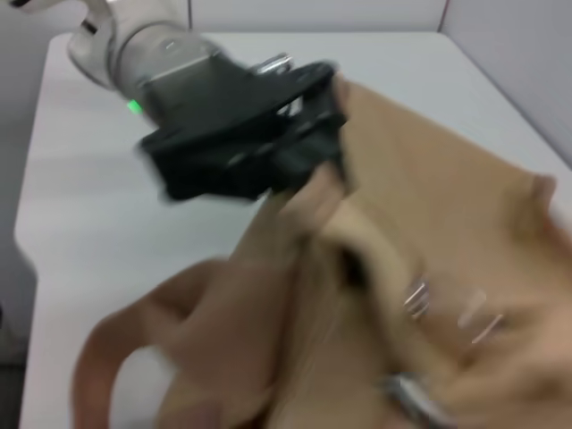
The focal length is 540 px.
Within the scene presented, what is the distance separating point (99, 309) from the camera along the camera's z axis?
17.10 inches

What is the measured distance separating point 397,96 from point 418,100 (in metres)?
0.029

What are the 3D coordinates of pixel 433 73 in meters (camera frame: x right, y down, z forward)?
(0.203, -0.205, 0.785)

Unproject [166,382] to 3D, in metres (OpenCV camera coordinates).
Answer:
(-0.090, 0.121, 0.393)

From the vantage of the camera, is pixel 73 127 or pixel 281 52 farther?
pixel 281 52

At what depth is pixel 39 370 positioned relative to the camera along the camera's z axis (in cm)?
39.1

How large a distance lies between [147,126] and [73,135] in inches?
3.08

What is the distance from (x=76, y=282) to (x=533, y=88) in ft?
1.949

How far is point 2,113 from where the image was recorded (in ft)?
2.723

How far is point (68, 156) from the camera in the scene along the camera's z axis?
0.568m

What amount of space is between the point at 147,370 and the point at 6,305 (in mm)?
785

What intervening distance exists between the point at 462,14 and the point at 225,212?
54.2 cm

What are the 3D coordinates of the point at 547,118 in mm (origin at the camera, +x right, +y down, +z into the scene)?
(320, -122, 686)

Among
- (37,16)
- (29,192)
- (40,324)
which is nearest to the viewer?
(40,324)

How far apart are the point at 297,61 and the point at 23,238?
0.447 m

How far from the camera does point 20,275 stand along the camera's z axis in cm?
100.1

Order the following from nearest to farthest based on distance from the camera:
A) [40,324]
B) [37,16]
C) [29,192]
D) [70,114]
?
[40,324] → [29,192] → [70,114] → [37,16]

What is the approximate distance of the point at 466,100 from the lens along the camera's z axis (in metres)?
0.739

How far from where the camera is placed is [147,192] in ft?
1.776

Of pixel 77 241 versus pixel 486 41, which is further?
pixel 486 41

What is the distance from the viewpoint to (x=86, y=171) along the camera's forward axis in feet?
1.818

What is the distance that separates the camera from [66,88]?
0.658 metres

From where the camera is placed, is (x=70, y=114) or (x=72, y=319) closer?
(x=72, y=319)
